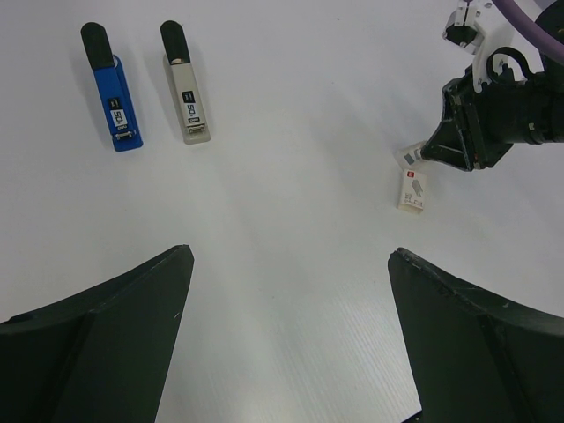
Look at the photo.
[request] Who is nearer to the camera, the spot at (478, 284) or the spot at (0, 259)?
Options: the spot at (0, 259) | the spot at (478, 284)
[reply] the spot at (0, 259)
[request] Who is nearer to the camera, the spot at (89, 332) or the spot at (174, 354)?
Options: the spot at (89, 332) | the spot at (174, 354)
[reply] the spot at (89, 332)
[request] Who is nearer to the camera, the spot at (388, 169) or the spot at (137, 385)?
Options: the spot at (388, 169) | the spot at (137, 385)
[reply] the spot at (137, 385)
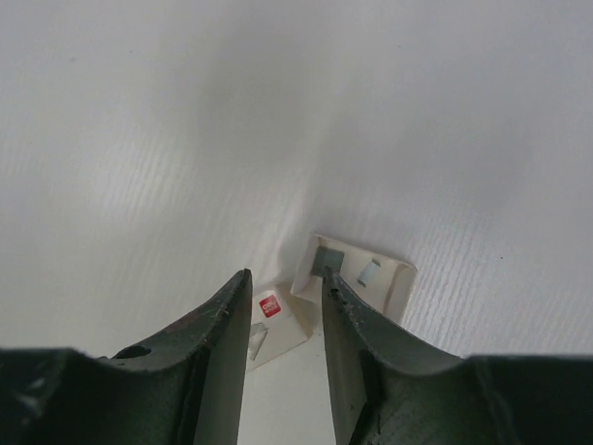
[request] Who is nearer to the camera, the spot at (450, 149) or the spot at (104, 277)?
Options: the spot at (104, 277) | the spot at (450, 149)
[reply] the spot at (450, 149)
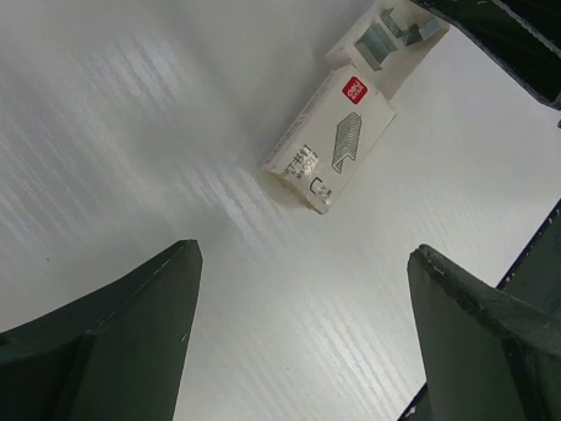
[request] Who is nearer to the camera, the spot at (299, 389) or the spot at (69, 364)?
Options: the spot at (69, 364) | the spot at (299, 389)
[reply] the spot at (69, 364)
